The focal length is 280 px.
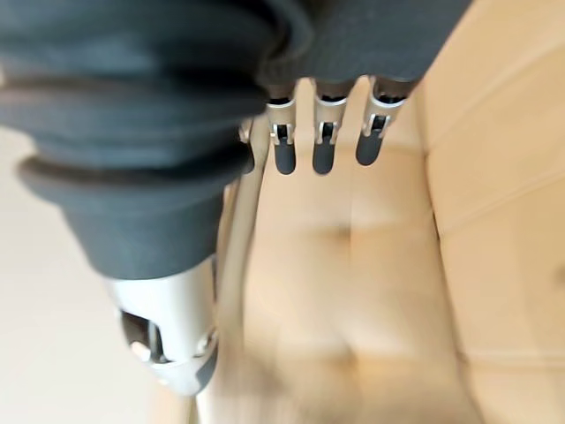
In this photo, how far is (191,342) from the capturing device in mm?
74

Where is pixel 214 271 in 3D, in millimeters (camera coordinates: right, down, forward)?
(-18, 14, 84)

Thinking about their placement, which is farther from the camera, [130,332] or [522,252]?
[522,252]

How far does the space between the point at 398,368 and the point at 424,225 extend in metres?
0.245

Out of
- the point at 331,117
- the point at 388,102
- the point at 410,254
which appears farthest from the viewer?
the point at 410,254

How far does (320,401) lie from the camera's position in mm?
382

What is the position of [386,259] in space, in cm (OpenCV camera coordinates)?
(19.5, 5.5, 47.3)

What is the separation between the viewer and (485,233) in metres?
0.413

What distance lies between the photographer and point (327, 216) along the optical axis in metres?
0.519

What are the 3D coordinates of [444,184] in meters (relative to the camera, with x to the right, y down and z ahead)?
(0.315, -0.078, 0.506)

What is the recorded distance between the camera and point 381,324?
0.427 meters

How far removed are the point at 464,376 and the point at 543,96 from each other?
40.1 cm

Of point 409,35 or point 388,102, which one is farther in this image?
point 388,102

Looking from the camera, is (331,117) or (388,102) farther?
(331,117)

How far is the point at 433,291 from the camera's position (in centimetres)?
44.4

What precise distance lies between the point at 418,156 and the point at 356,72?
57.7cm

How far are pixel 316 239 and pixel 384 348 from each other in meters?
0.200

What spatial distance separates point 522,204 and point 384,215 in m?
0.188

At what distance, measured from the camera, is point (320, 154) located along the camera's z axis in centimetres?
17.9

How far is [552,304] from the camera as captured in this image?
317 mm

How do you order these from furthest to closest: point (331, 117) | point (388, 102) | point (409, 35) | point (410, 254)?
point (410, 254) → point (331, 117) → point (388, 102) → point (409, 35)

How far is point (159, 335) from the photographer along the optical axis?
0.067m

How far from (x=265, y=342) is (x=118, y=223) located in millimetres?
429
